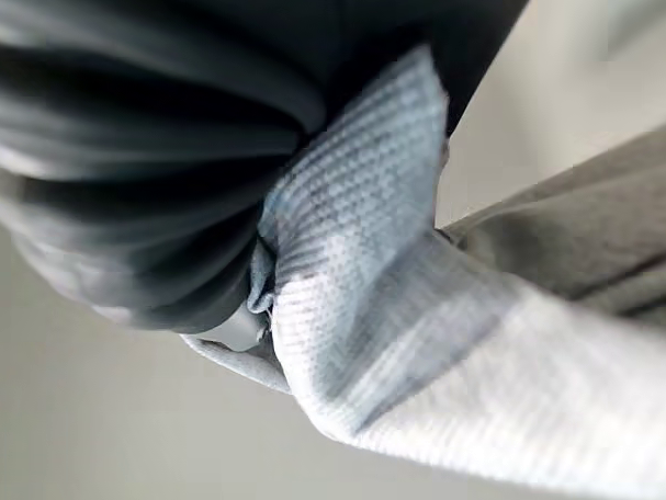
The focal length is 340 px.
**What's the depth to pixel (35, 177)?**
4.9cm

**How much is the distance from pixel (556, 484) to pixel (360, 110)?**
9.9cm

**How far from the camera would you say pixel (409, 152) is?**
7.1cm

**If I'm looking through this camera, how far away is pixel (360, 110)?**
6.8cm

